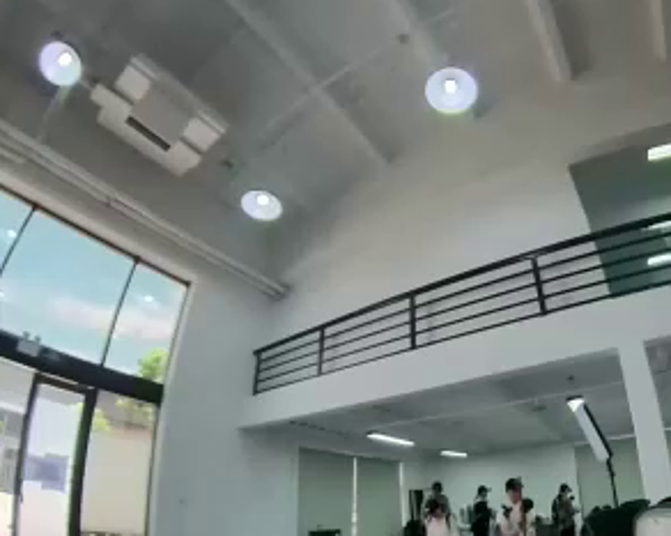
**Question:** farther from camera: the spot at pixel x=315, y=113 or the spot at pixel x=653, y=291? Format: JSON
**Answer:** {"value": "spot at pixel x=315, y=113"}

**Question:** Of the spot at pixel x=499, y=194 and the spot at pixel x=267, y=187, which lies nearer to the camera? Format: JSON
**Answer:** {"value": "spot at pixel x=499, y=194"}

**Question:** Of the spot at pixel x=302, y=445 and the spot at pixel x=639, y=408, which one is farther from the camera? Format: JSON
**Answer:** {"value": "spot at pixel x=302, y=445"}

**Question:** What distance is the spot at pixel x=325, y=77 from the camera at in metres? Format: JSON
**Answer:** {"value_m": 4.13}

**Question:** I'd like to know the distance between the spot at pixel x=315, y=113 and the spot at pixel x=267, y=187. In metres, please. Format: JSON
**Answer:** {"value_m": 1.35}

